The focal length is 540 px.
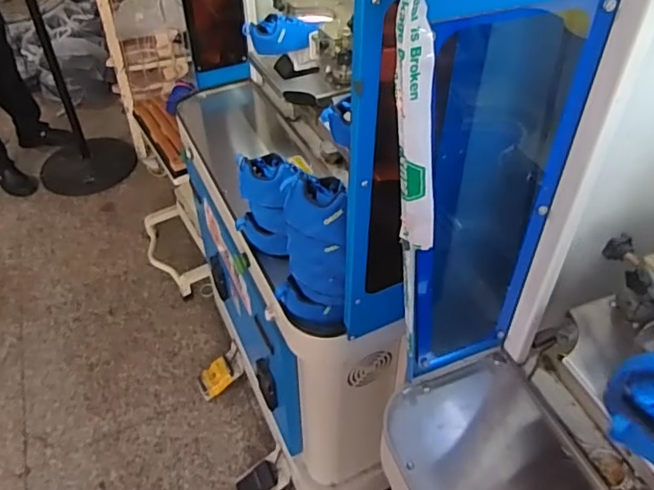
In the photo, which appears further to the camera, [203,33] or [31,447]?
[203,33]

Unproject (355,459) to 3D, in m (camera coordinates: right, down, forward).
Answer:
(0.066, 0.491, 1.331)

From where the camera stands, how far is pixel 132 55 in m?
1.98

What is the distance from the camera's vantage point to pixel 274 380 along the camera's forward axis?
1126 mm

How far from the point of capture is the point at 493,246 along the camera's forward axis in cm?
87.3

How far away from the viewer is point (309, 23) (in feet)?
3.71

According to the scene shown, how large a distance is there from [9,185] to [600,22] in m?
2.44

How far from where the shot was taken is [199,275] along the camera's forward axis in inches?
75.44

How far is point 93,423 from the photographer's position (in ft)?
5.35

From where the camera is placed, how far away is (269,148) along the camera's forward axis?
1.50 metres

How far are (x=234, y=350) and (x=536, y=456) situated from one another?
1.04 meters

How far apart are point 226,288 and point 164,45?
1.13 metres

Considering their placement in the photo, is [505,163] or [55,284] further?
[55,284]

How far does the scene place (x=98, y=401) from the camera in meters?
1.68

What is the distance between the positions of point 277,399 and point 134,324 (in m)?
0.88

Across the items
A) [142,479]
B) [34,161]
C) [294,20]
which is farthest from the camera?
[34,161]

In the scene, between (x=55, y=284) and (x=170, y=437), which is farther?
(x=55, y=284)

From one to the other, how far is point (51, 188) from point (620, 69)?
7.787 ft

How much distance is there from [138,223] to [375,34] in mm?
1874

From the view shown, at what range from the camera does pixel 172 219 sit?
2112 millimetres

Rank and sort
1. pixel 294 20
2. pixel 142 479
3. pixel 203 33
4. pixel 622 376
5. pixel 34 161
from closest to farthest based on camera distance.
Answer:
pixel 622 376 < pixel 294 20 < pixel 142 479 < pixel 203 33 < pixel 34 161

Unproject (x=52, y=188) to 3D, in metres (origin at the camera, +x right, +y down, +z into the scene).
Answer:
(-1.193, -0.253, 2.341)

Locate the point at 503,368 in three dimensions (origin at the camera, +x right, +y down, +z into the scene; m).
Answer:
(0.266, 0.180, 0.838)
